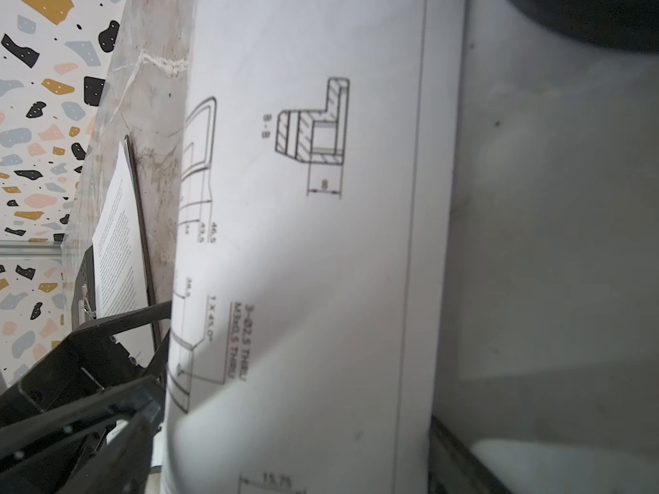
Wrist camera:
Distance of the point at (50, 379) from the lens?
Roughly 159 mm
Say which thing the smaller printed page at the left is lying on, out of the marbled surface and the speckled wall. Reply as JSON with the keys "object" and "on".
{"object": "smaller printed page", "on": "marbled surface"}
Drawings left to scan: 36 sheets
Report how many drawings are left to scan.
36 sheets
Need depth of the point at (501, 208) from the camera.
Roughly 89 mm
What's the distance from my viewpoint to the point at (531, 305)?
Roughly 84 mm
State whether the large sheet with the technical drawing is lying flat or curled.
The large sheet is curled.
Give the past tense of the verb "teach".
Taught
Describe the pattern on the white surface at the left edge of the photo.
Terrazzo-like multicoloured chips
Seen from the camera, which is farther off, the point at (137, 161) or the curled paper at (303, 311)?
The point at (137, 161)
